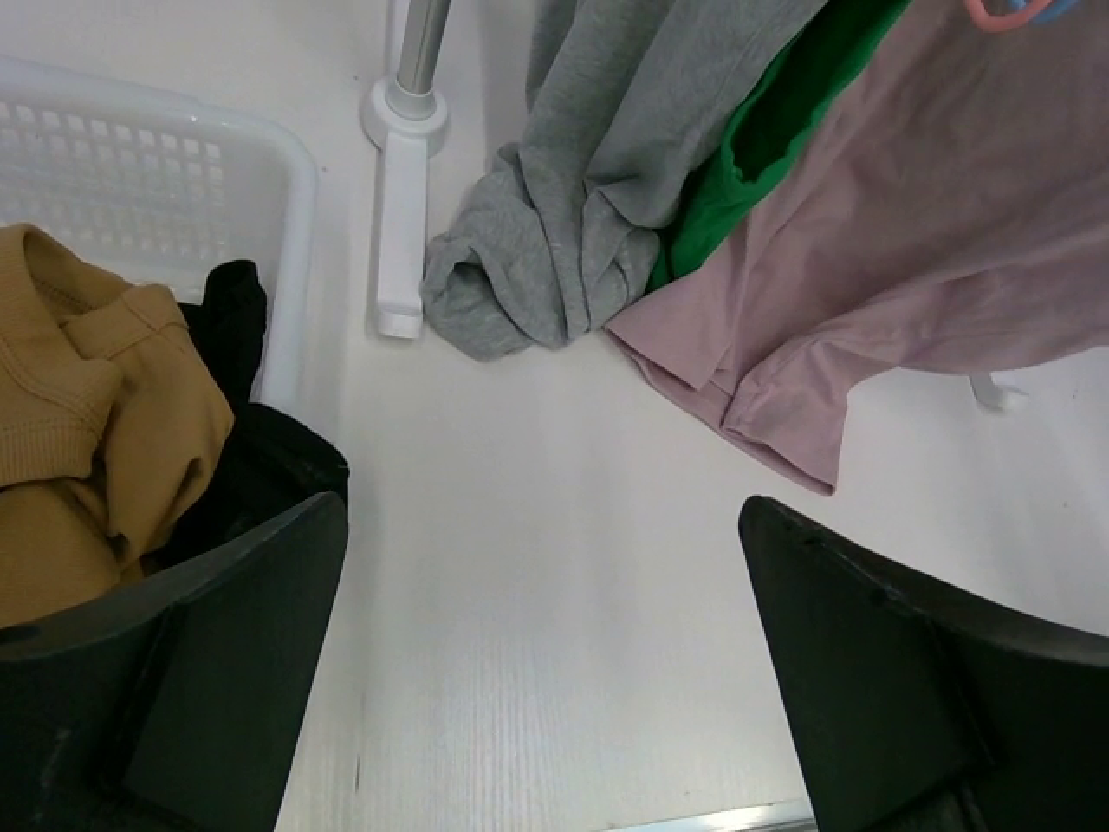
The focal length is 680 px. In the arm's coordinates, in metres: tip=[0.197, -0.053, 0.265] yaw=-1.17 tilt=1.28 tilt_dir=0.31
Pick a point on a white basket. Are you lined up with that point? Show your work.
White basket: at (163, 186)
Spot straight below the gripper: (412, 628)
Error right in the picture ≈ -0.162 m
Error up in the picture ≈ 0.217 m
Picture right, in the arm's axes = (cos(yaw), sin(yaw)) = (cos(-1.17), sin(-1.17)) = (0.390, -0.921)
Picture up, in the arm's axes = (-sin(yaw), cos(yaw)) = (0.921, 0.390)
Move = error right * picture right + error up * picture up = -0.162 * (0.390, -0.921) + 0.217 * (0.921, 0.390) = (0.137, 0.234) m
New position = tip + move = (0.197, -0.053) + (0.137, 0.234) = (0.334, 0.181) m
Length of the move = sqrt(0.137^2 + 0.234^2) = 0.271 m
Lined up (within 0.02 m)? 0.271 >= 0.02, so no
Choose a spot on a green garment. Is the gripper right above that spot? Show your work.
Green garment: at (775, 120)
Spot straight below the gripper: (412, 628)
Error right in the picture ≈ 0.142 m
Error up in the picture ≈ 0.240 m
Picture right, in the arm's axes = (cos(yaw), sin(yaw)) = (cos(-1.17), sin(-1.17)) = (0.390, -0.921)
Picture up, in the arm's axes = (-sin(yaw), cos(yaw)) = (0.921, 0.390)
Move = error right * picture right + error up * picture up = 0.142 * (0.390, -0.921) + 0.240 * (0.921, 0.390) = (0.276, -0.037) m
New position = tip + move = (0.197, -0.053) + (0.276, -0.037) = (0.473, -0.090) m
Length of the move = sqrt(0.276^2 + (-0.037)^2) = 0.278 m
Lined up (within 0.02 m)? 0.278 >= 0.02, so no
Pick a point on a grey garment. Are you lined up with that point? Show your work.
Grey garment: at (636, 82)
Spot straight below the gripper: (412, 628)
Error right in the picture ≈ 0.091 m
Error up in the picture ≈ 0.310 m
Picture right, in the arm's axes = (cos(yaw), sin(yaw)) = (cos(-1.17), sin(-1.17)) = (0.390, -0.921)
Picture up, in the arm's axes = (-sin(yaw), cos(yaw)) = (0.921, 0.390)
Move = error right * picture right + error up * picture up = 0.091 * (0.390, -0.921) + 0.310 * (0.921, 0.390) = (0.321, 0.037) m
New position = tip + move = (0.197, -0.053) + (0.321, 0.037) = (0.518, -0.016) m
Length of the move = sqrt(0.321^2 + 0.037^2) = 0.323 m
Lined up (within 0.02 m)? 0.323 >= 0.02, so no
